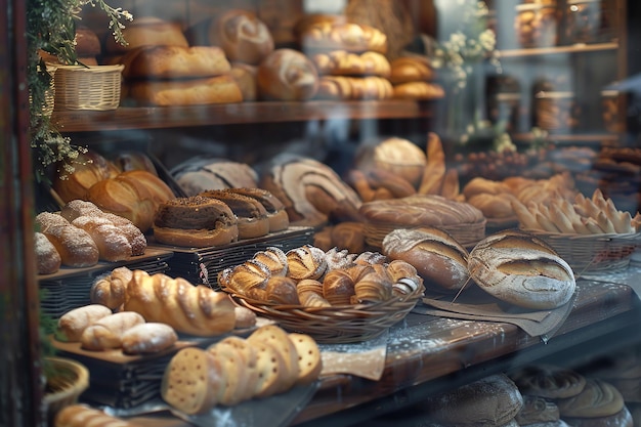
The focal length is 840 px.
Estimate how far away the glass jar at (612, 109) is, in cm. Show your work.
Opposite edges: (614, 89), (615, 133)
True span: about 25.9 cm
Span in pixels = sqrt((615 - 614)^2 + (133 - 89)^2) = 44 px
Depth = focal length * true span / span in pixels = 840 * 25.9 / 44 = 494.5 cm
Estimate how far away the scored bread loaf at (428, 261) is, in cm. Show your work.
Opposite edges: (387, 234), (466, 283)
True span: about 29.5 cm
Span in pixels = sqrt((466 - 387)^2 + (283 - 234)^2) = 93 px
Depth = focal length * true span / span in pixels = 840 * 29.5 / 93 = 266.5 cm
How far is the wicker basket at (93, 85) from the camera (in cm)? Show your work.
Opposite edges: (54, 87), (121, 87)
True span: about 21.2 cm
Span in pixels = 121 - 54 = 67 px
Depth = focal length * true span / span in pixels = 840 * 21.2 / 67 = 265.8 cm
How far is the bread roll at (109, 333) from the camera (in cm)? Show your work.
Opposite edges: (80, 342), (145, 321)
True span: about 15.4 cm
Span in pixels = sqrt((145 - 80)^2 + (342 - 321)^2) = 68 px
Depth = focal length * true span / span in pixels = 840 * 15.4 / 68 = 190.2 cm
